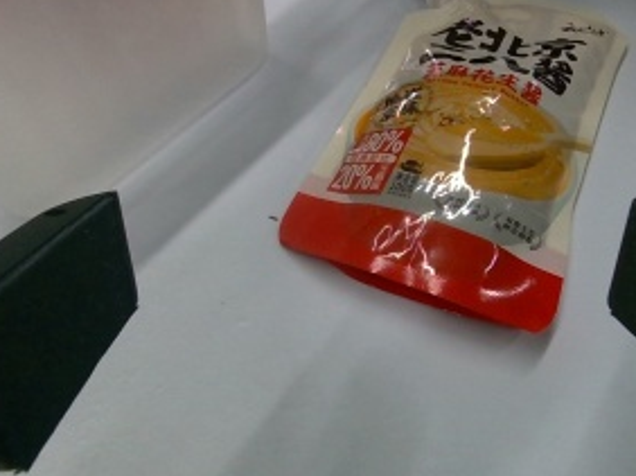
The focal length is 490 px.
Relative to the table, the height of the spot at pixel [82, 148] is twenty-seven millimetres.
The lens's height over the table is one hundred forty-six millimetres.
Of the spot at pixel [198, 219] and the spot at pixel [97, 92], the spot at pixel [97, 92] is higher.
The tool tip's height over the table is fifty-one millimetres.
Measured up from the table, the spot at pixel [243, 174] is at zero millimetres.
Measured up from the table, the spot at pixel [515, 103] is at nineteen millimetres.
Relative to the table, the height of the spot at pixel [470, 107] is twenty-one millimetres.
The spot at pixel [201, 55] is twenty-eight millimetres above the table.
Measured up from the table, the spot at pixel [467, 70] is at nineteen millimetres.
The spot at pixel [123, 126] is twenty-four millimetres above the table.
